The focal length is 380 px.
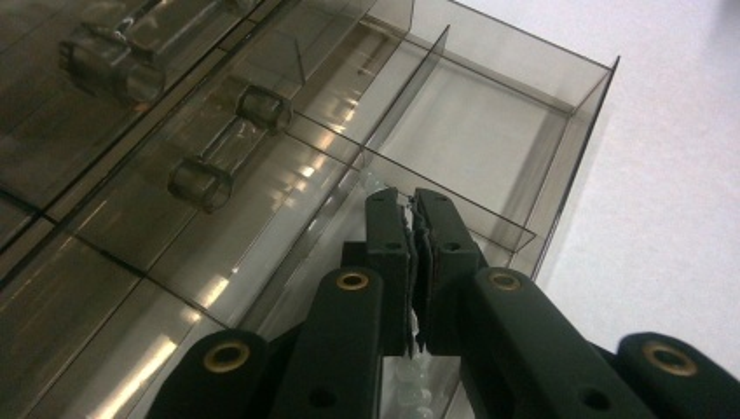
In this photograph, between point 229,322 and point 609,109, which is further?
point 609,109

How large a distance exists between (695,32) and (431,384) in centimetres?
22.1

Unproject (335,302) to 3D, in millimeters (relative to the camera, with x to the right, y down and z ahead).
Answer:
(-6, 16, 66)

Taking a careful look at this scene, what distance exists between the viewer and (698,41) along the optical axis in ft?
0.61

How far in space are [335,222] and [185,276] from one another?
0.05 metres

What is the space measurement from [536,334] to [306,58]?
3.77 inches

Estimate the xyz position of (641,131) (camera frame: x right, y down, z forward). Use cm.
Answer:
(11.8, -3.3, 16.1)

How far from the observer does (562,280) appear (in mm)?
131

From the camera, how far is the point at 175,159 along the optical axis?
82 millimetres

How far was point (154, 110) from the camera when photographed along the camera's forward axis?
71 millimetres

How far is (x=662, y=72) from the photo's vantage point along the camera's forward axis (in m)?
0.18

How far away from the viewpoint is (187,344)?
0.12m

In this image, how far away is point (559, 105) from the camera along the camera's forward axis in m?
0.17

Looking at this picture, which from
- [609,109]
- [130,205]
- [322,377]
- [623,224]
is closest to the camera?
[322,377]

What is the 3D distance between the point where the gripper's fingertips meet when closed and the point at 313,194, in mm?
45

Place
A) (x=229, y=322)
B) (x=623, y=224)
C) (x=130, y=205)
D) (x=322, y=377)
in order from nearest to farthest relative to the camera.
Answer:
(x=322, y=377), (x=130, y=205), (x=229, y=322), (x=623, y=224)

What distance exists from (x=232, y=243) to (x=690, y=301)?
6.30 inches

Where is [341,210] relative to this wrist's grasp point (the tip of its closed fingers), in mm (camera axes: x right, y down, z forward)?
(-21, -6, 27)

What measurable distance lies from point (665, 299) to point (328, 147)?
0.436ft

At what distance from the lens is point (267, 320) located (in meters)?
0.12

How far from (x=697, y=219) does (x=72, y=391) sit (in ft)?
0.73

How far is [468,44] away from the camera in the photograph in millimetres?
180

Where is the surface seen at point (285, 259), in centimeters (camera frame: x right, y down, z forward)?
(-2.9, 1.7, 13.1)

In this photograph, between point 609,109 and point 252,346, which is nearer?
point 252,346

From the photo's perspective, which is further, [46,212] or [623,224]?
[623,224]

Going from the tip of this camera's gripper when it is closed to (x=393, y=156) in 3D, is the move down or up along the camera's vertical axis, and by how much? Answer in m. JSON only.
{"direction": "up", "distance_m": 0.028}

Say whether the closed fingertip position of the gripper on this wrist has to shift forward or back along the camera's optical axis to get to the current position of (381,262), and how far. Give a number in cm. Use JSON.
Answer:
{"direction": "back", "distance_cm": 3.4}
